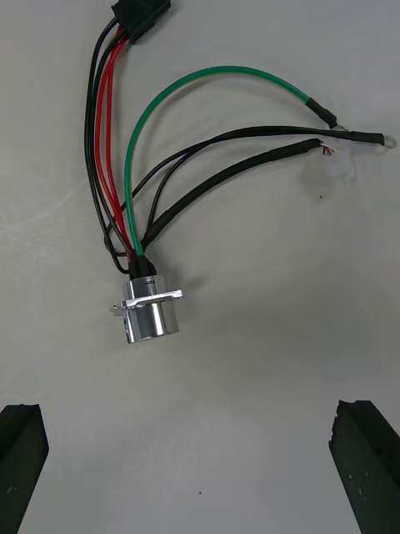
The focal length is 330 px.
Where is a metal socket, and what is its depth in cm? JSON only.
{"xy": [148, 314], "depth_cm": 15.4}
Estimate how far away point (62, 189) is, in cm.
16.7
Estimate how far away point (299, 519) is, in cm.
21.2
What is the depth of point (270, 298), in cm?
18.0
